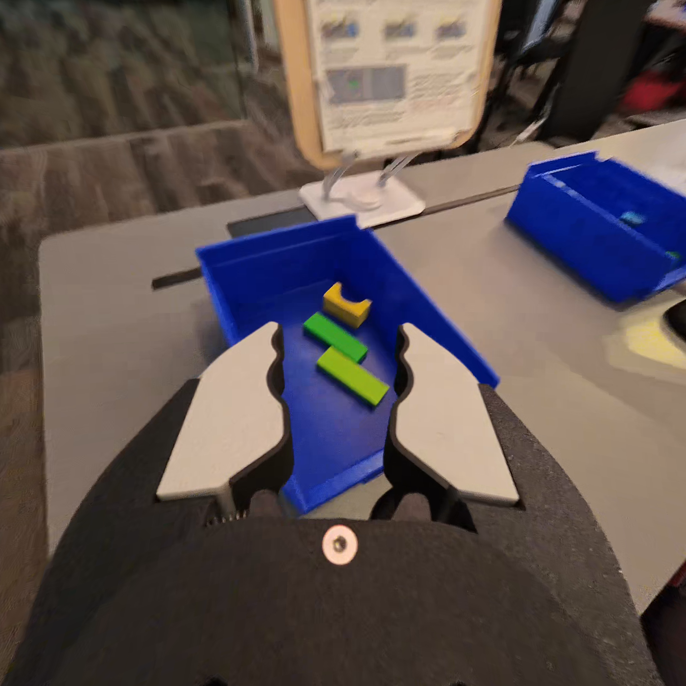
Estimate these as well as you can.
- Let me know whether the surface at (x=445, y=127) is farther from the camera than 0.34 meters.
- yes
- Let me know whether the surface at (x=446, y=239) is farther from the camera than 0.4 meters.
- yes
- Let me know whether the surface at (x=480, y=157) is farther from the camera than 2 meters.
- no
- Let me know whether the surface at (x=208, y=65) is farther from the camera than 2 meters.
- yes
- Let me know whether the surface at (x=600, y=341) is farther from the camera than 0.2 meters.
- yes
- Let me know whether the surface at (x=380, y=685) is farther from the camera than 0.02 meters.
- yes
